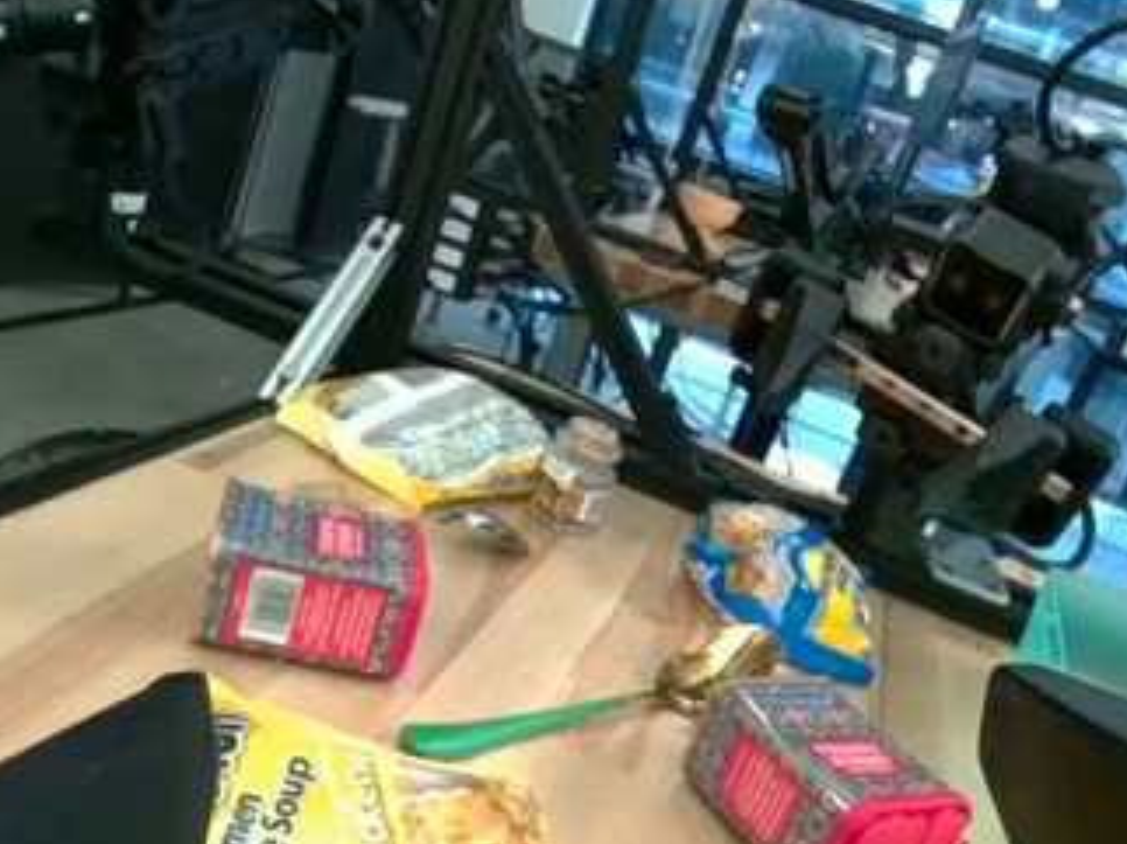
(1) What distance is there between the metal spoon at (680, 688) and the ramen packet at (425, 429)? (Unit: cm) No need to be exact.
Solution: approx. 22 centimeters
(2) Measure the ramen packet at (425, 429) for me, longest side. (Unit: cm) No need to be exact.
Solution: approx. 13 centimeters
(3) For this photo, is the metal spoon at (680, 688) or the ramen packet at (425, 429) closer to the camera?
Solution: the metal spoon
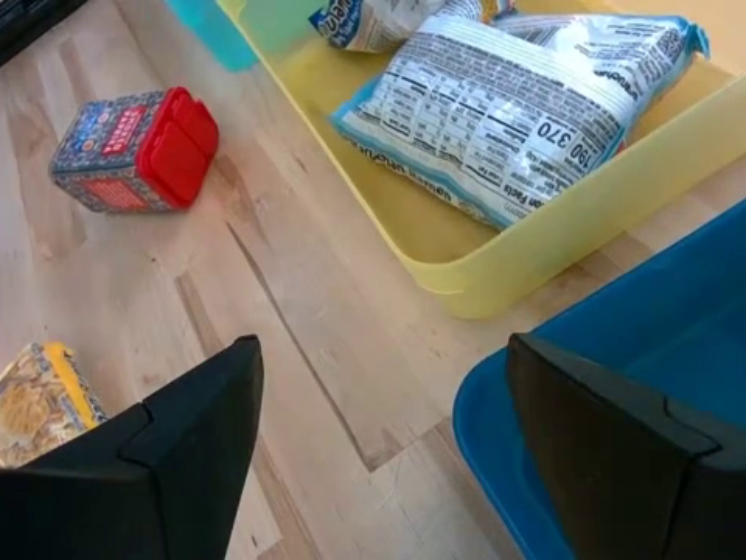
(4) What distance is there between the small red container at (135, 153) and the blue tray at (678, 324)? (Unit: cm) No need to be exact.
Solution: approx. 27 centimeters
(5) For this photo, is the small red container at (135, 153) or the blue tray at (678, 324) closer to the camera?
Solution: the blue tray
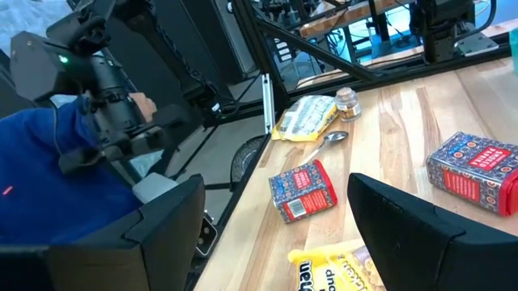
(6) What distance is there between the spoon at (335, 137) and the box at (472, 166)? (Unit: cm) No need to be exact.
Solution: approx. 23 centimeters
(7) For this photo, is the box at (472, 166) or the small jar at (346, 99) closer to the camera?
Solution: the box
